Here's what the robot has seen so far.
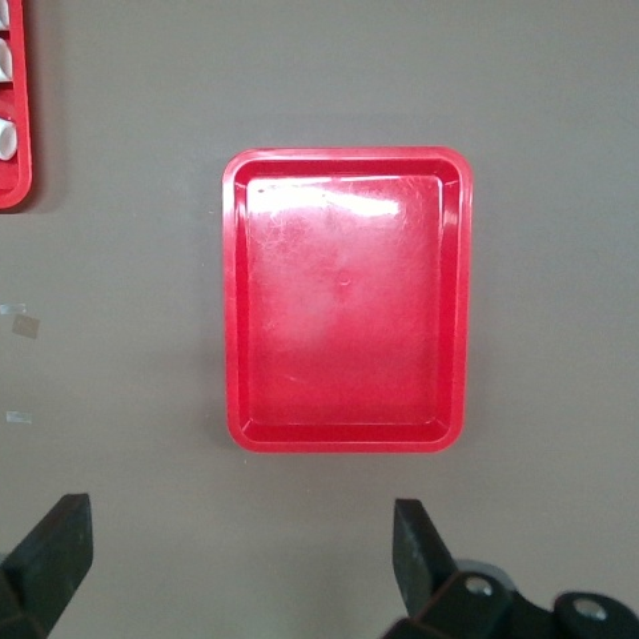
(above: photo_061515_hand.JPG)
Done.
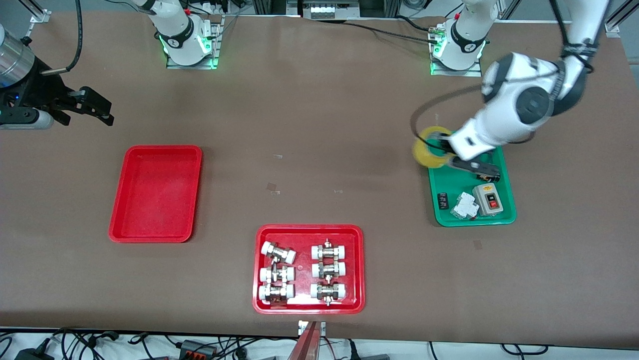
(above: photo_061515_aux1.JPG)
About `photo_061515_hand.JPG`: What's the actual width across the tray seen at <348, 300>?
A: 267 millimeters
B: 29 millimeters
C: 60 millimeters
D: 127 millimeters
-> A
